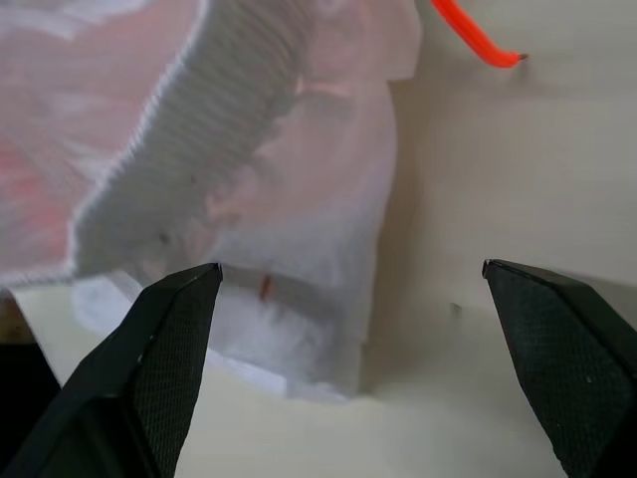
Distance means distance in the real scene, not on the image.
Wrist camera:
How far is it from point (580,345) over to point (545,373)?
Answer:
1.3 cm
Please report the distance between the lens and point (143,308).
Answer:
7.1 cm
What depth does the camera see point (515,334) at?
Answer:
8.9 cm
Point (563,307) from point (515,334), distance?
Answer:
2.0 cm
How far is point (545,373) from me, looking through this camera?
Answer:
7.6 cm
